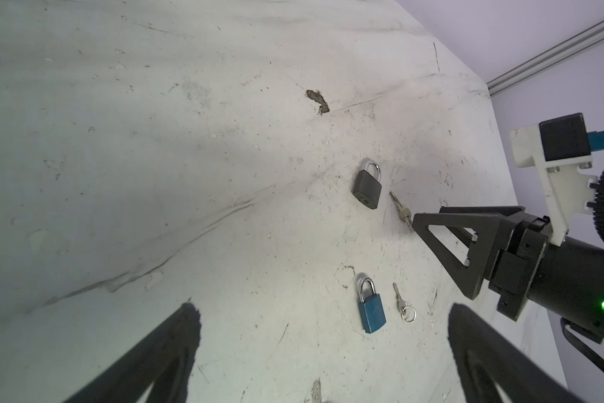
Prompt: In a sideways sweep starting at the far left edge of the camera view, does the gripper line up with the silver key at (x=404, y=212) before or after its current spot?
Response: after

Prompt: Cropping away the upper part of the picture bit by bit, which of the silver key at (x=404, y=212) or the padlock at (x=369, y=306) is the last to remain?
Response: the padlock

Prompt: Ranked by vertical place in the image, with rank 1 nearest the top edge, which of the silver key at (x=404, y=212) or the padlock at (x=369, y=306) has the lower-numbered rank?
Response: the silver key

